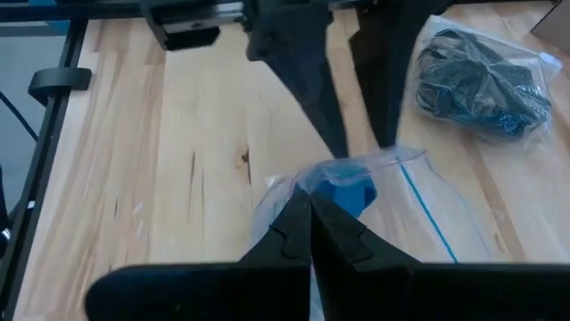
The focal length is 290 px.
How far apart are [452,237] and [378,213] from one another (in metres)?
0.068

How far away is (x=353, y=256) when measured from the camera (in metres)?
0.062

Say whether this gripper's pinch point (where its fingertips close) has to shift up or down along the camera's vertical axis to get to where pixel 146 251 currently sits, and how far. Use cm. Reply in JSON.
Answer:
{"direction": "down", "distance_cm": 5.7}

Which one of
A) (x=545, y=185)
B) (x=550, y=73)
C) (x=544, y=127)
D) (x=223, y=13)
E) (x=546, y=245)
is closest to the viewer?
(x=223, y=13)

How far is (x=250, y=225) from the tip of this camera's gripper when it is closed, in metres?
0.155

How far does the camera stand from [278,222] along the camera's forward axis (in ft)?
0.256

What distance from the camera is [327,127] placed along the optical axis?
14.2 centimetres

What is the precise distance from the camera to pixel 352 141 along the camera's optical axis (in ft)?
0.971

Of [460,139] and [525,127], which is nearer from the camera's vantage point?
[525,127]

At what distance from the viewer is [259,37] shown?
14.1 centimetres

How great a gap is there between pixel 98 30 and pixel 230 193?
10.77 inches

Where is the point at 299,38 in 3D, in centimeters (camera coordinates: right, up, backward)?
(0.7, 5.5, -12.8)

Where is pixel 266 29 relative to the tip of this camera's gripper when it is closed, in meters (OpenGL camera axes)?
(-0.019, 0.079, -0.024)

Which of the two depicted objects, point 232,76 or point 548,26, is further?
point 548,26

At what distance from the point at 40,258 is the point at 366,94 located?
0.929 ft

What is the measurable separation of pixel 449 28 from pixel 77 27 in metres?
0.456

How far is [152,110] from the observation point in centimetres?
30.3

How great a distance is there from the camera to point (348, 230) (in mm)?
74

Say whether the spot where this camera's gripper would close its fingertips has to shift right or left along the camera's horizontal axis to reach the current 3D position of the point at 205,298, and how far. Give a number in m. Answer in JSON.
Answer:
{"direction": "left", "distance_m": 0.020}

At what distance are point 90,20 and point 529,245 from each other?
21.09 inches

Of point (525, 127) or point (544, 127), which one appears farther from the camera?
point (544, 127)

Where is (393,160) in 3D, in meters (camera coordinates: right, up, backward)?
(0.109, 0.002, -0.288)

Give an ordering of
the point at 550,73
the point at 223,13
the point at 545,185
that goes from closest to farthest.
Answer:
the point at 223,13 → the point at 545,185 → the point at 550,73

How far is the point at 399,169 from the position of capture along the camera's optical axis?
0.930ft

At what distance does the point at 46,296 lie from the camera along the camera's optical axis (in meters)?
0.223

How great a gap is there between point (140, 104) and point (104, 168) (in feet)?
0.250

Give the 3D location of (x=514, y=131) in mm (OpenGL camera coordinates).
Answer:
(217, 29, -269)
